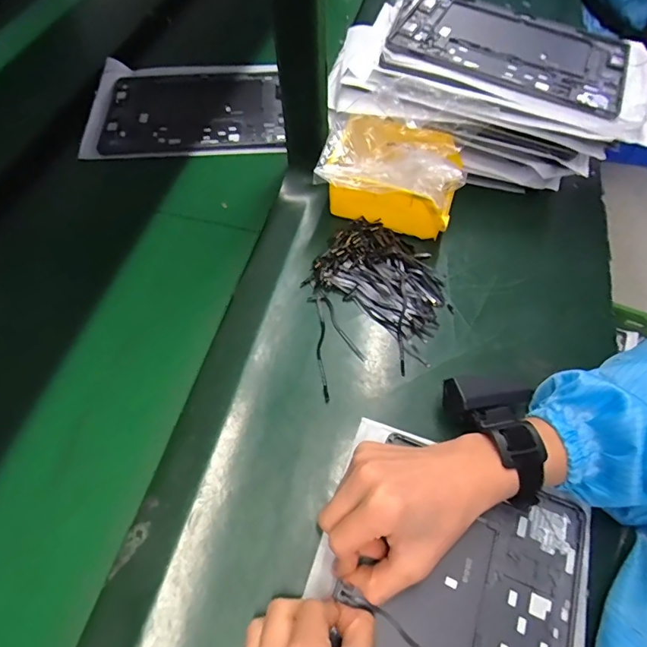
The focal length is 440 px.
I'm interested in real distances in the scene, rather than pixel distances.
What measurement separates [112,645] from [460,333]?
37.8cm

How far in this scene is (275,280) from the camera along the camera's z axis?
0.463 metres

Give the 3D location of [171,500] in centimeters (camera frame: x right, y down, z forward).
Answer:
(-12.2, 14.2, 35.8)

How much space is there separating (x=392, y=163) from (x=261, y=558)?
0.383m

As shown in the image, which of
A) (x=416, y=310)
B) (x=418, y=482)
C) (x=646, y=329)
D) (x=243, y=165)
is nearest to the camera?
(x=418, y=482)

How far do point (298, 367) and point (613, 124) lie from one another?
1.302ft

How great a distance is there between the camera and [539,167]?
48.1 cm

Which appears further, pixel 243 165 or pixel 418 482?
pixel 243 165

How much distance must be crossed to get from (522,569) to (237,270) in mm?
371

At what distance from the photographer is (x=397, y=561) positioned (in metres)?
0.302

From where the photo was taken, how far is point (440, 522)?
0.977ft

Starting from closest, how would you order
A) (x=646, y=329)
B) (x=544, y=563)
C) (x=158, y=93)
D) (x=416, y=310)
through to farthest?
(x=544, y=563), (x=416, y=310), (x=158, y=93), (x=646, y=329)

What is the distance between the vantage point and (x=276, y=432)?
0.383 meters

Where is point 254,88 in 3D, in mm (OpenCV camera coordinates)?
(-100, -343, 635)

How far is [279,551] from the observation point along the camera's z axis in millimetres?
345

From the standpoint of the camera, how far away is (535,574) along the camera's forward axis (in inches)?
13.16

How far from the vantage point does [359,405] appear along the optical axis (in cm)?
39.9

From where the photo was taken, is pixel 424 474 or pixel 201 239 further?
pixel 201 239

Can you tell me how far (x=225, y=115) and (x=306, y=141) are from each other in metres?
0.187

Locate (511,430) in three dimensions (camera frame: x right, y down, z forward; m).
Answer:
(0.143, 0.082, 0.331)

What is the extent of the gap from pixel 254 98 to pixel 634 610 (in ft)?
2.273

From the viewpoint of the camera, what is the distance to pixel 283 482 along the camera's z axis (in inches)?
14.28

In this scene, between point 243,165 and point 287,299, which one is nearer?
point 287,299
